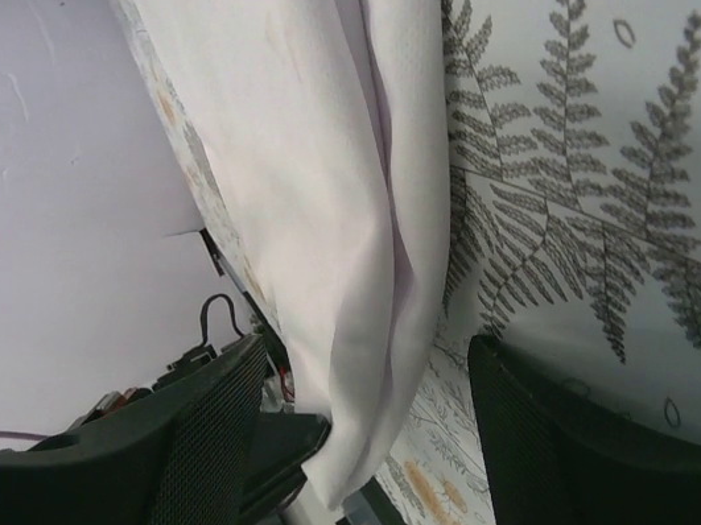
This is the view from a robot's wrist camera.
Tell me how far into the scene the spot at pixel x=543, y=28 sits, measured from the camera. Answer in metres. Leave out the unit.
0.081
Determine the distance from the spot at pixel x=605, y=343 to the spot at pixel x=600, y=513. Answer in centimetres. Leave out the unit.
4.6
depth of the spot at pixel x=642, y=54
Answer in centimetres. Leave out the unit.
6.8
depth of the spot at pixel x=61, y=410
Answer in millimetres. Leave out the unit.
857
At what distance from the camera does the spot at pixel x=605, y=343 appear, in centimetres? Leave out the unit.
9.9
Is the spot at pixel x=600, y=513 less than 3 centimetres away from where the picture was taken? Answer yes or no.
No
